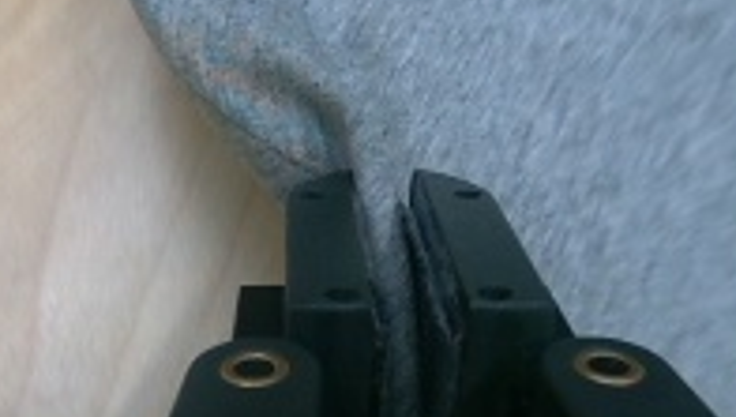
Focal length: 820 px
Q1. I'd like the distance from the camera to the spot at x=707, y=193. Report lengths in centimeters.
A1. That's 13 cm.

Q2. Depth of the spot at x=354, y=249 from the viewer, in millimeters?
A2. 92 mm or so.

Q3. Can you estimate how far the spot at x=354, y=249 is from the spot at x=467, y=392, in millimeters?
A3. Close to 21 mm.

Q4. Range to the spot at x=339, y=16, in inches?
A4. It's about 5 in away.

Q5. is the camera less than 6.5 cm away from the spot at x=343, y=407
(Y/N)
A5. N.

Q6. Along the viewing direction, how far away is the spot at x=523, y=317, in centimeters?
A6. Approximately 8 cm.

